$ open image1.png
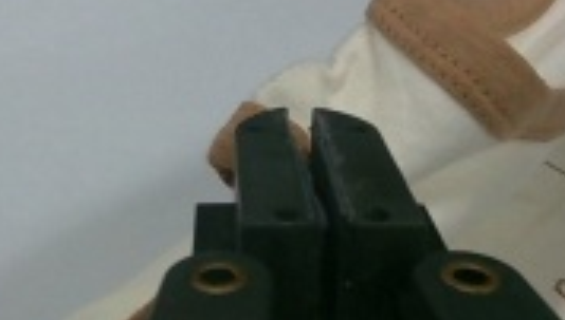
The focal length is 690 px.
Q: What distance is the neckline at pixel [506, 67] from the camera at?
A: 15.4 centimetres.
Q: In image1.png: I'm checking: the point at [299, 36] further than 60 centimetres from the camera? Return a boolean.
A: False
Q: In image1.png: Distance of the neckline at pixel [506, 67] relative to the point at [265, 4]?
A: 18.3 centimetres.
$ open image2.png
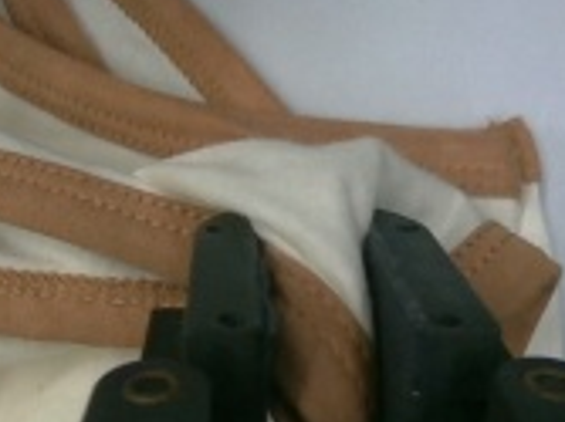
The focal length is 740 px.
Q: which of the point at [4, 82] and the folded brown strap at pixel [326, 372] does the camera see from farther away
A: The point at [4, 82].
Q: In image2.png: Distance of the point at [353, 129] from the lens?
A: 13.9 centimetres.
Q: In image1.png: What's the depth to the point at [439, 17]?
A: 15.2 centimetres.
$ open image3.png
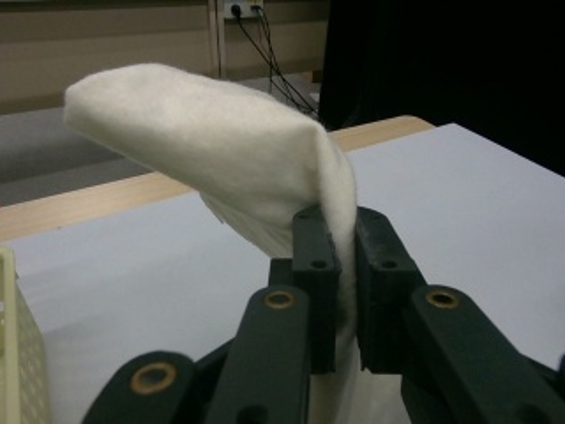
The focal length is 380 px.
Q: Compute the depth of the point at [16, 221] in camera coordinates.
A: 43.9 centimetres.
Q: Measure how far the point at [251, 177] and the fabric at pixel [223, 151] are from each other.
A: 1.2 centimetres.
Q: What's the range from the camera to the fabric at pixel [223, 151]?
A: 11.0 centimetres.
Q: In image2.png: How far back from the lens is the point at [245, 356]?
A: 7.5 centimetres.
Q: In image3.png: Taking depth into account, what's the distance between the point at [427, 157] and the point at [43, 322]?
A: 49.3 centimetres.
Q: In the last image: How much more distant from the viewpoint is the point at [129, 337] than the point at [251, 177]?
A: 18.5 centimetres.
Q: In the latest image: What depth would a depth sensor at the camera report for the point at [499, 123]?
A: 102.3 centimetres.
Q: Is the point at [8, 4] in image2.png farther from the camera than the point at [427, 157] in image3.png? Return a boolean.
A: False
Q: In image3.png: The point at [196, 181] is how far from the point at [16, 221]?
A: 41.7 centimetres.
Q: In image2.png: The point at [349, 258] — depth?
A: 9.7 centimetres.
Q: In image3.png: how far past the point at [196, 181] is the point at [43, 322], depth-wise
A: 19.2 centimetres.
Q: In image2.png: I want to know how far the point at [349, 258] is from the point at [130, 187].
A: 3.8 centimetres.
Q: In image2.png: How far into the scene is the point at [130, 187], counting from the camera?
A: 11.3 centimetres.
